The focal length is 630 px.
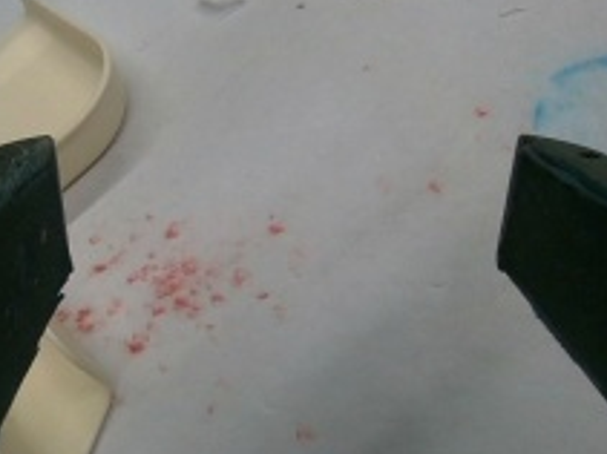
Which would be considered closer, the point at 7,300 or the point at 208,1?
the point at 7,300

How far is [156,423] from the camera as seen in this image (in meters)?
0.156

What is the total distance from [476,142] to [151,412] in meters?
0.116

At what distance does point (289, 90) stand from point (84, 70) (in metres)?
0.083

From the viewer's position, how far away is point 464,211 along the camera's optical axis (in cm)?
17.0

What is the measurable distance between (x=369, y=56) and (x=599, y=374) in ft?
0.468

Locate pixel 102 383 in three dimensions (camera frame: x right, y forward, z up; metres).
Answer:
(-0.054, 0.164, -0.042)

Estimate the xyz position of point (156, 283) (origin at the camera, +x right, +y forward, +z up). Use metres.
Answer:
(-0.043, 0.179, -0.016)

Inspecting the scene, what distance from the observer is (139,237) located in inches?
7.46

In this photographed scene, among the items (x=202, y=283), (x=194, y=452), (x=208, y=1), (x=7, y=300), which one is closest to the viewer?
(x=7, y=300)

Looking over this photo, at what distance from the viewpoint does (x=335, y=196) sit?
0.182 metres

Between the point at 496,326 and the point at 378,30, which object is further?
the point at 378,30

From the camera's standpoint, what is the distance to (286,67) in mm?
215

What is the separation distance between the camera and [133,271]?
0.183m

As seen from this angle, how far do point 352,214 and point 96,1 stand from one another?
0.545 feet

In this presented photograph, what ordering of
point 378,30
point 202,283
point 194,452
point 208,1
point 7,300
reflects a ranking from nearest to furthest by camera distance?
point 7,300, point 194,452, point 202,283, point 378,30, point 208,1

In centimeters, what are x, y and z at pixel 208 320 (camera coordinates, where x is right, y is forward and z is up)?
(-2.6, 16.9, -2.5)

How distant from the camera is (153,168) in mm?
203

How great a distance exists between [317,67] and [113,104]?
0.232ft

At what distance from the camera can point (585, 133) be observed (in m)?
0.175

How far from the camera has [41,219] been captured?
97 mm

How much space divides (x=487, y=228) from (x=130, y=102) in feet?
0.438

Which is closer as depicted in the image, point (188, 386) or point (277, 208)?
point (188, 386)
